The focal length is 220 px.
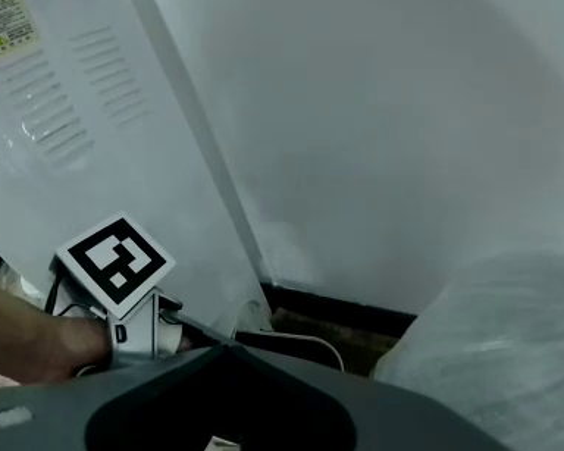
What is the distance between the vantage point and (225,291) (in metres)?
0.391

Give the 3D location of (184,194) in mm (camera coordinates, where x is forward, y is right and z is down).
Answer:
(281, -131, -44)

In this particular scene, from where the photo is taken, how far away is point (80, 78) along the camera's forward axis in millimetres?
141

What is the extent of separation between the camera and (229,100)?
26.3cm

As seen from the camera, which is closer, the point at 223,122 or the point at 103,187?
the point at 103,187

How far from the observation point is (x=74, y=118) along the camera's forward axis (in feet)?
0.477

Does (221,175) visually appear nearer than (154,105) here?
No

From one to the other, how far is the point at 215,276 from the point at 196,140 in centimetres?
22.3

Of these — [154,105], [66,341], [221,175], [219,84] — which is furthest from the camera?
[221,175]

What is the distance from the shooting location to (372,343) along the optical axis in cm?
46.2

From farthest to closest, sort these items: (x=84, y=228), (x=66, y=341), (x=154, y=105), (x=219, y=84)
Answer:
(x=219, y=84) > (x=154, y=105) > (x=84, y=228) > (x=66, y=341)

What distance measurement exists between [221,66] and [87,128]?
0.555ft

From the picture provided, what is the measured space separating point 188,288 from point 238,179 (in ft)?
0.626

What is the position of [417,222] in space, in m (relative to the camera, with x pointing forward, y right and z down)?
(0.277, 0.177, -0.006)

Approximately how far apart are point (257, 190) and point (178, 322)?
0.246 metres

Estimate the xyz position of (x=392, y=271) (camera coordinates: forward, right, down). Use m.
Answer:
(0.347, 0.180, 0.070)

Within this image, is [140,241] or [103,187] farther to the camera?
[103,187]

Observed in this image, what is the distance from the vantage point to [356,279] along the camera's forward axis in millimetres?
396

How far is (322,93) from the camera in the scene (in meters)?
0.224

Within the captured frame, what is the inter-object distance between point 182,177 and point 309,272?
29.4 cm

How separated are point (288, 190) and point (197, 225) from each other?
14.4 centimetres

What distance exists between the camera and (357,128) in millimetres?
236

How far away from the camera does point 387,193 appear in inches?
10.68
